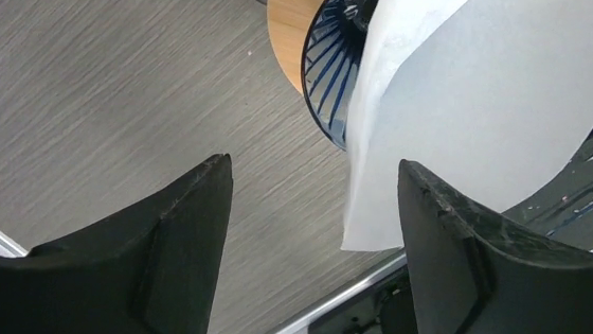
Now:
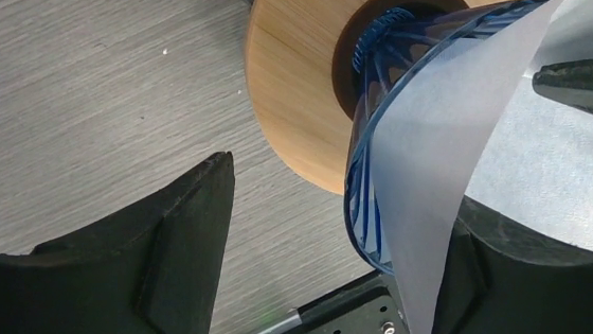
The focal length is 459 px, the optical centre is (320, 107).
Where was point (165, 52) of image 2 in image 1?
[250, 53]
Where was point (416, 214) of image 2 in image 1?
moved
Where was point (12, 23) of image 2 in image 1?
[153, 56]
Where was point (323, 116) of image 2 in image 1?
hidden
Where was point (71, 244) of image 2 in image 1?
on the gripper
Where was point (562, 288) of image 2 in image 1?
on the gripper
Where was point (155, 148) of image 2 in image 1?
[260, 125]
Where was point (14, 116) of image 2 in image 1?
[167, 117]
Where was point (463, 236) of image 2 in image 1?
on the gripper
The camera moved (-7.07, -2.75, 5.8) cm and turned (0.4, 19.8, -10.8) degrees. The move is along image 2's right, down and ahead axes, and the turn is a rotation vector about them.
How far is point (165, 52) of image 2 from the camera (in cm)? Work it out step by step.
Same point in image 1: (250, 53)
Lens distortion: small
Without the rotation = (250, 53) rotated by (-0.4, -19.8, 10.8) degrees = (86, 20)
Disparity in x = 86 - 165 = -79 px
Pixels from centre = 86 - 320 = -234 px
Depth = (focal length * move right - pixels from centre * move ahead) / disparity = (459 * (-7.07) - (-234) * 5.8) / (-79) = (-3245.13 - (-1357.2)) / (-79) = -1887.93 / (-79) = 23.9 cm
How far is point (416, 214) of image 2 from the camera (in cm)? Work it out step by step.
Same point in image 1: it moved, so can't triangulate
Depth ~ 9.7 cm
